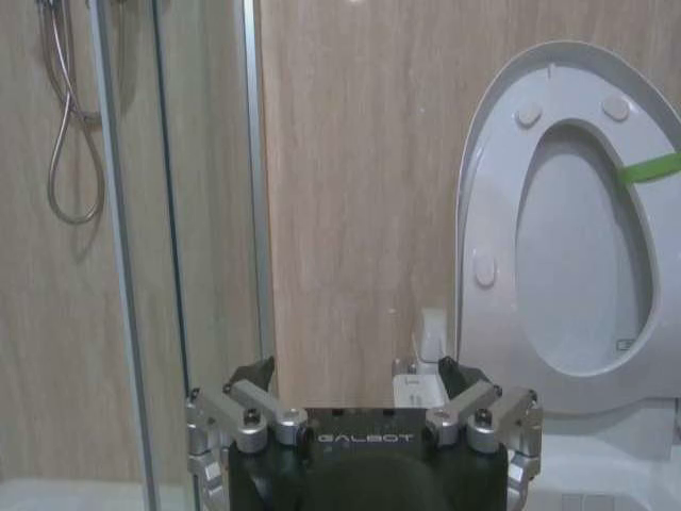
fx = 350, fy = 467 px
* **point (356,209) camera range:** 87 centimeters
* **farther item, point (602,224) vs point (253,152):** point (253,152)
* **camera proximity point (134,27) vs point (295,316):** point (134,27)
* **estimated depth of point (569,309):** 58 centimeters
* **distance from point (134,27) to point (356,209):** 53 centimeters
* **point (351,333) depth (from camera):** 89 centimeters
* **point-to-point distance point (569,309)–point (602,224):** 12 centimeters
